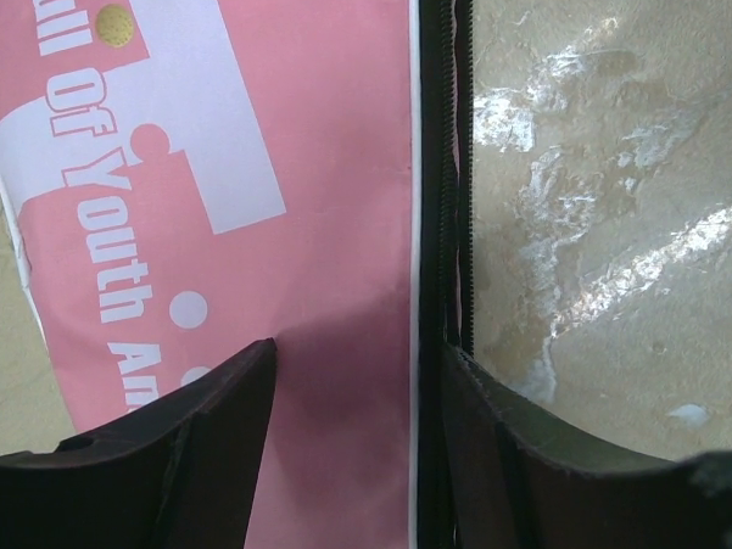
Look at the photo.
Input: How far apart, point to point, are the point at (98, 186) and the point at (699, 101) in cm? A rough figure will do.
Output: approx. 18 cm
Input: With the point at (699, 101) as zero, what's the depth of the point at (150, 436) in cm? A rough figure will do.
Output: approx. -5 cm
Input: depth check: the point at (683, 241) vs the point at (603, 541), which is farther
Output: the point at (683, 241)
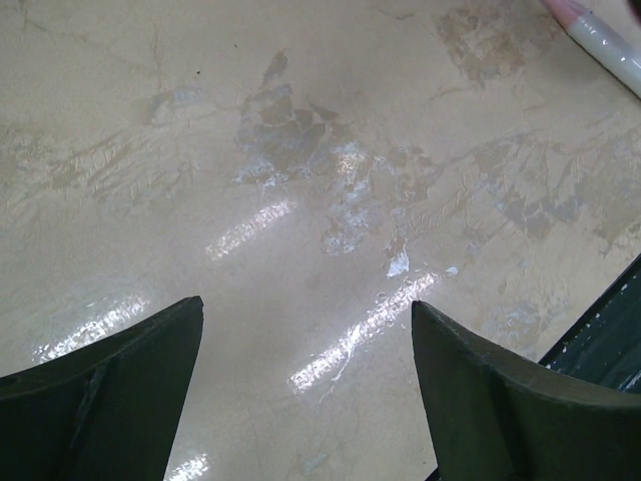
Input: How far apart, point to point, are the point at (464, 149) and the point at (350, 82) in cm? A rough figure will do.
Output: approx. 12 cm
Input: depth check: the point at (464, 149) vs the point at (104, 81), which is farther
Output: the point at (464, 149)
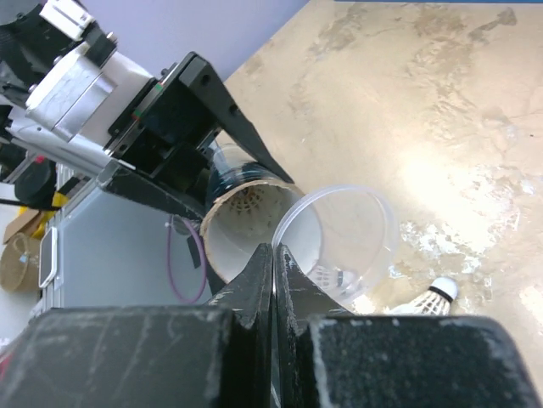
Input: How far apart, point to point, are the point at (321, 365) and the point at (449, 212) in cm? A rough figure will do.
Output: approx. 41 cm
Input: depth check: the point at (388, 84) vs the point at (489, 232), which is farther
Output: the point at (388, 84)
